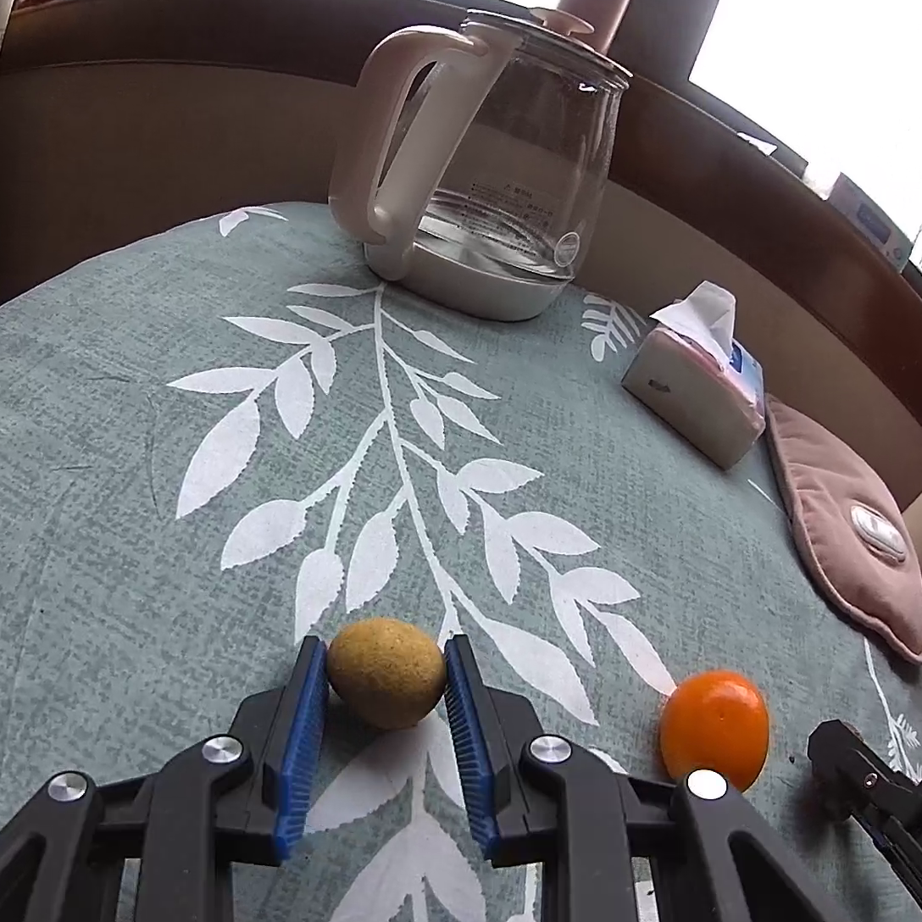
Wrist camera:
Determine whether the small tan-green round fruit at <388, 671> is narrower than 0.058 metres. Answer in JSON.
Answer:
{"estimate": true}
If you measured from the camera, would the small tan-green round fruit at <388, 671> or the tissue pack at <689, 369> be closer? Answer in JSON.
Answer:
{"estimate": "small tan-green round fruit"}
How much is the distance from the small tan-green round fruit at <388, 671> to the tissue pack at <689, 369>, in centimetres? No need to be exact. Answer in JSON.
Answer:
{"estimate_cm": 26}
